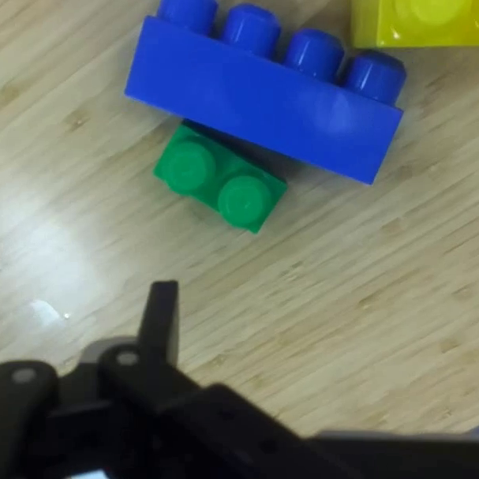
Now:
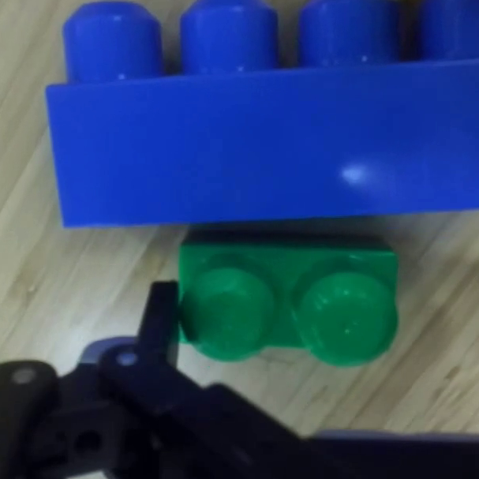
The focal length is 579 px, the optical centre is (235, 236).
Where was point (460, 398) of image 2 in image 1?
[295, 280]
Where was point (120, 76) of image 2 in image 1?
[186, 26]
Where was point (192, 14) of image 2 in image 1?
[236, 11]
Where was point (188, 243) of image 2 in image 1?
[184, 131]
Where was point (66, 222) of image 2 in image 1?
[126, 92]
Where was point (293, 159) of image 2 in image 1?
[258, 109]
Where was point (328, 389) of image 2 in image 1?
[226, 248]
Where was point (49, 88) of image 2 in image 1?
[147, 17]
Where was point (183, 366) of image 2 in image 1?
[149, 202]
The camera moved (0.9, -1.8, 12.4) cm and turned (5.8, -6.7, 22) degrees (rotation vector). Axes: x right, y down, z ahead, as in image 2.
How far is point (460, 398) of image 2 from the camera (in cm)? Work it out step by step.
Match in image 1: (295, 280)
Lens distortion: small
Without the rotation = (295, 280) rotated by (-5.8, 6.7, -22) degrees = (388, 300)
Disparity in y = 300 - 398 = -98 px
Pixels from centre = 300 - 236 = 64 px
Depth = (focal length * move down - pixels from centre * move ahead) / disparity = (579 * (-1.8) - 64 * 12.4) / (-98) = (-1042.2 - 793.6) / (-98) = -1835.8 / (-98) = 18.7 cm
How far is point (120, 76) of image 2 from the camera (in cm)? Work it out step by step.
Match in image 1: (186, 26)
Lens distortion: small
Without the rotation = (186, 26) rotated by (-5.8, 6.7, -22) degrees = (191, 110)
Disparity in x = 191 - 120 = 71 px
Pixels from centre = 191 - 235 = -44 px
Depth = (focal length * move right - pixels from centre * move ahead) / disparity = (579 * 0.9 - (-44) * 12.4) / 71 = (521.1 - (-545.6)) / 71 = 1066.7 / 71 = 15.0 cm
